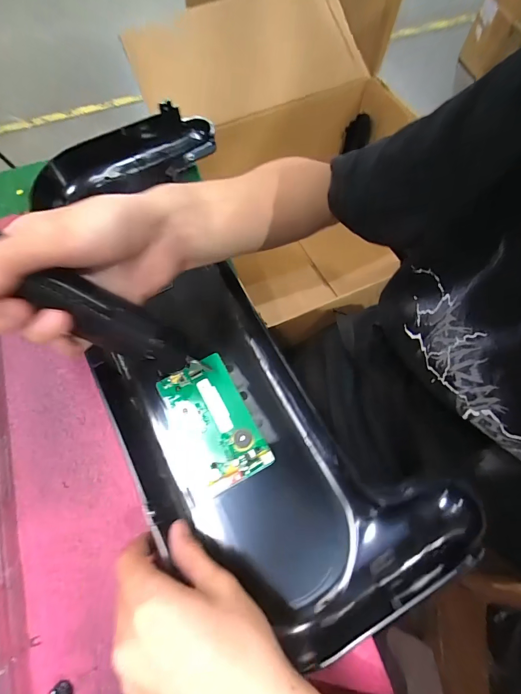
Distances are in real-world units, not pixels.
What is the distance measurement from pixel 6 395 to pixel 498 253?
0.430 m

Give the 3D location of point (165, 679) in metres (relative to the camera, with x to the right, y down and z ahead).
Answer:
(-0.046, 0.163, 0.170)

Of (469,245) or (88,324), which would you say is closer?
(88,324)

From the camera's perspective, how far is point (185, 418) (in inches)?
11.59

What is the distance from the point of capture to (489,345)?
0.909 ft

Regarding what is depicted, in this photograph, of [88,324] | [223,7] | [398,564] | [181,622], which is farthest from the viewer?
[223,7]

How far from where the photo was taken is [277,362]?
309mm

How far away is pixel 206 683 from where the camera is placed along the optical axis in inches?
6.59

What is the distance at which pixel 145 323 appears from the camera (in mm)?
238

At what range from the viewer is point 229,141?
2.745ft

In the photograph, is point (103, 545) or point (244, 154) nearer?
point (103, 545)

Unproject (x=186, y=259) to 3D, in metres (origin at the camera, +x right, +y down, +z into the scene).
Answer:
(-0.050, -0.060, 0.237)

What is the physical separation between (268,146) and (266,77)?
0.318 metres

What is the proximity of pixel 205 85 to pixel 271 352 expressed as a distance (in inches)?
46.87

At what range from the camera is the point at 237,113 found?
123.5cm

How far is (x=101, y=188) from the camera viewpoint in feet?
1.280

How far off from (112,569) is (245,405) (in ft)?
0.515

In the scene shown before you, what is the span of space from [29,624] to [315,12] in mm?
1244

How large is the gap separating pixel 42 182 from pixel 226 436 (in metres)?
0.315

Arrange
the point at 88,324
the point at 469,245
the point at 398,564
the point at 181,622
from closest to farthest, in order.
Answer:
the point at 181,622, the point at 88,324, the point at 398,564, the point at 469,245

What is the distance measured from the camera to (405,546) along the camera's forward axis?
25.4 centimetres

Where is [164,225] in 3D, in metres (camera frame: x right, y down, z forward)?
(-0.059, -0.075, 0.215)

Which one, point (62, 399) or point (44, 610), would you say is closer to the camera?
point (44, 610)
